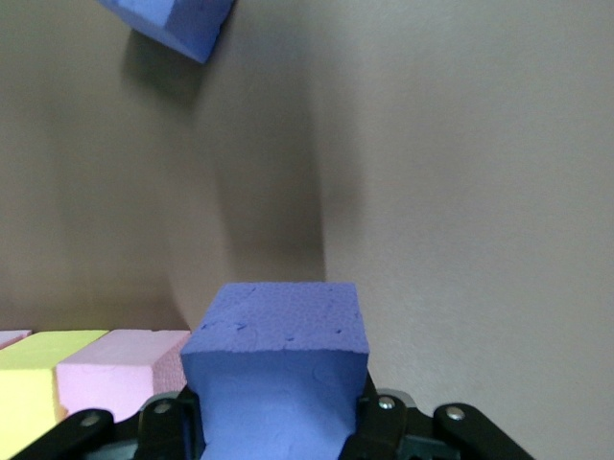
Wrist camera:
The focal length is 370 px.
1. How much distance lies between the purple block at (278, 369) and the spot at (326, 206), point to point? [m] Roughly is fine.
0.15
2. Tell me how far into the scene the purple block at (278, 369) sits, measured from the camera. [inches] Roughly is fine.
5
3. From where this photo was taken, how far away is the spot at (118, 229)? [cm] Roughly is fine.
27
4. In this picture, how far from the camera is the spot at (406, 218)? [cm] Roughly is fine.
25
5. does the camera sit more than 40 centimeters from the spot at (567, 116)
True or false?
False
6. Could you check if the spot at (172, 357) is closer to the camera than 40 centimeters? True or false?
True
